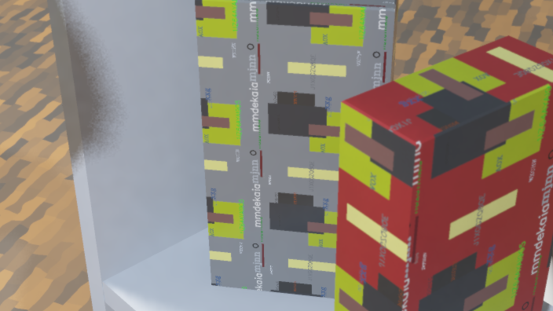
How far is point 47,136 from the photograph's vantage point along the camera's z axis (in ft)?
4.094

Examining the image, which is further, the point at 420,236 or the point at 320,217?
the point at 320,217

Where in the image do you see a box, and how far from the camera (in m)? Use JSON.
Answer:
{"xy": [283, 115], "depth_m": 0.462}

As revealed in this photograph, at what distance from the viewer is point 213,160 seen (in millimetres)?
483

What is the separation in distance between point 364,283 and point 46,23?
1.273m

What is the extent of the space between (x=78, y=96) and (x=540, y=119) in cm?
22.6

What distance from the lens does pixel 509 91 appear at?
13.87 inches

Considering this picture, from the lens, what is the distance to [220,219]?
1.650 ft

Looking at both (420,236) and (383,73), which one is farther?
(383,73)

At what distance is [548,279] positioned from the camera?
956 millimetres

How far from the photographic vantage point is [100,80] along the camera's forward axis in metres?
0.476

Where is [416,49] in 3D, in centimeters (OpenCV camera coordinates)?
(21.3, -16.1, 145.3)

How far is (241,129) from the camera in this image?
0.471m

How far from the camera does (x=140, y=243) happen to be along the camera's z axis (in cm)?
54.1

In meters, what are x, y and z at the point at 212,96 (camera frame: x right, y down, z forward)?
(-0.031, -0.029, 0.463)

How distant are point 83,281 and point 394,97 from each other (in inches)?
27.94

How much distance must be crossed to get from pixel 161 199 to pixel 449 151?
24.1cm

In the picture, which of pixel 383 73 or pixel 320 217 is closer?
pixel 383 73
